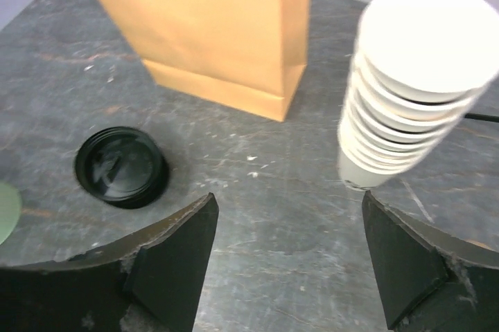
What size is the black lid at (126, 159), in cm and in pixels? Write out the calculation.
True span ≈ 9.0 cm
Opposite edges: (105, 202), (141, 131)
Span in the image = √((141 - 105)² + (202 - 131)²) = 80 px
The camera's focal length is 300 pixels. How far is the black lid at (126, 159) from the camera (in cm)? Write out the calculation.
Depth = focal length × true span / span in the image = 300 × 9.0 / 80 = 33.8 cm
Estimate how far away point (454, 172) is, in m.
0.412
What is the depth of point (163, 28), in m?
0.334
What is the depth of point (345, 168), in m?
0.348
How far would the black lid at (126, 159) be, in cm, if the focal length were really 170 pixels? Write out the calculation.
Depth = focal length × true span / span in the image = 170 × 9.0 / 80 = 19.1 cm
